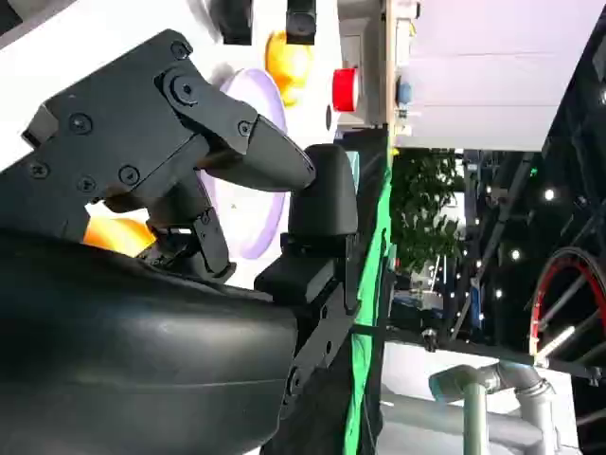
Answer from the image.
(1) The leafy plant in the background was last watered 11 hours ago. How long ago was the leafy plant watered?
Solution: 11 hours ago
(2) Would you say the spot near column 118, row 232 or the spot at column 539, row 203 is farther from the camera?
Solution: the spot at column 539, row 203
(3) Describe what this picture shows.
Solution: A sideways view shows a black robot gripper over a white table with a purple plate, orange and yellow items and a red object, with a leafy plant, pipes and a dark ceiling with lights in the background.
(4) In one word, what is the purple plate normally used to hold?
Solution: Food
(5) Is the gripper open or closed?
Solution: It looks open
